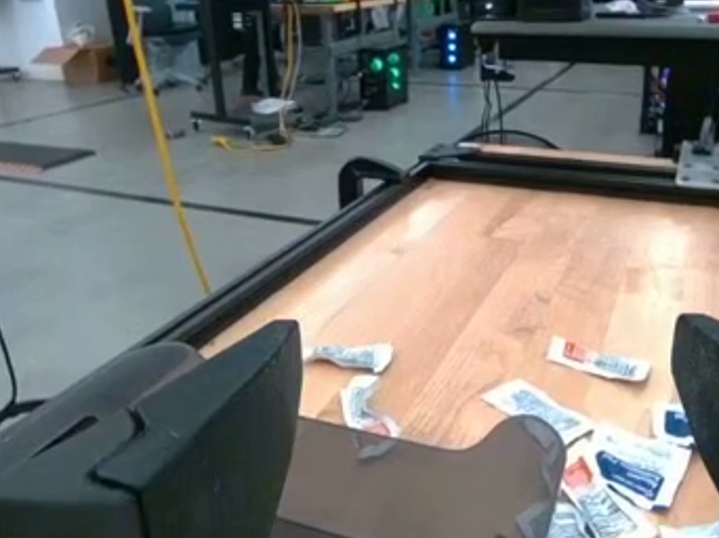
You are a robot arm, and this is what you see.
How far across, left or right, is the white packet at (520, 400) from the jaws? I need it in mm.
Right: 47 millimetres
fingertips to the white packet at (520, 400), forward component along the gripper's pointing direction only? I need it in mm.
241 millimetres
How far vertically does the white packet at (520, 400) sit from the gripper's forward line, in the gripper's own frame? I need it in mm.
Down: 178 millimetres
